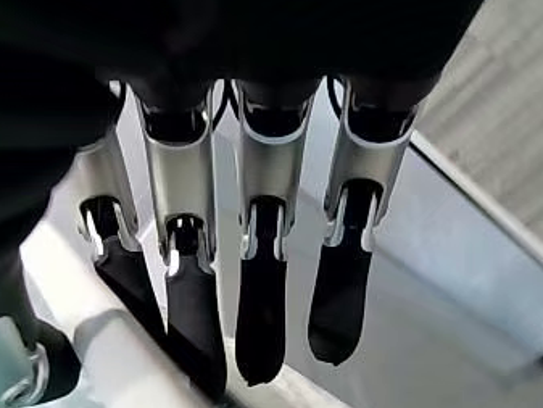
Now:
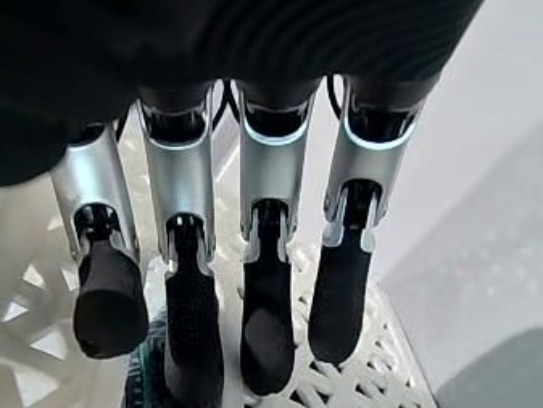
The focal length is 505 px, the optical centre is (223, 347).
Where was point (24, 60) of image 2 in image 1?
on the gripper
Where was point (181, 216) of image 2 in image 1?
on the gripper
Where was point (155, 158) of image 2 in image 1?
on the gripper
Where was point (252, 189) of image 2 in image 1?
on the gripper
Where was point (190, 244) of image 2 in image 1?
on the gripper
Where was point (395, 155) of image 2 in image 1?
on the gripper
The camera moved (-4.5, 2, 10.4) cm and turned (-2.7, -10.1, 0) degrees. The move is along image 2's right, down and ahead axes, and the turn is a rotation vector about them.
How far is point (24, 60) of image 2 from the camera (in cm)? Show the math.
Match in image 1: it moves with the camera, so can't triangulate
Depth by eye ~ 4.7 cm
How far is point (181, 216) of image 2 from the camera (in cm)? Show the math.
Match in image 1: it moves with the camera, so can't triangulate
Depth by eye ~ 11.6 cm
